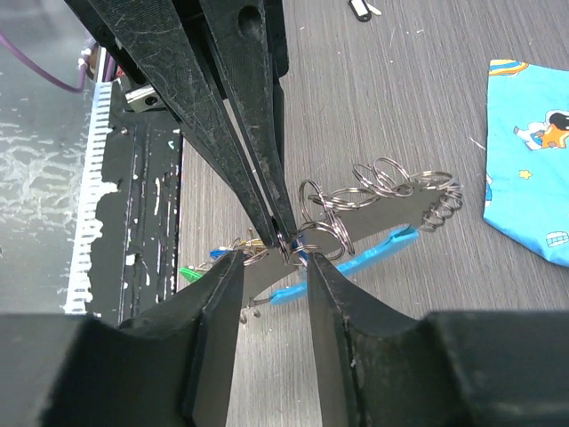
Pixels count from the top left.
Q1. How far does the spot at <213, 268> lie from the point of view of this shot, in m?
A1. 0.121 m

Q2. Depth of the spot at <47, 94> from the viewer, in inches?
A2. 19.5 in

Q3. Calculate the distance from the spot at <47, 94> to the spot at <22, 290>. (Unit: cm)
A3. 27.8 cm

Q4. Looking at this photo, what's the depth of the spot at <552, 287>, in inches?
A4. 14.7 in

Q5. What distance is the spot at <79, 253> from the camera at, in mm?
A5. 421 mm

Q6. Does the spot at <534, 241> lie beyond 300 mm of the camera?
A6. Yes

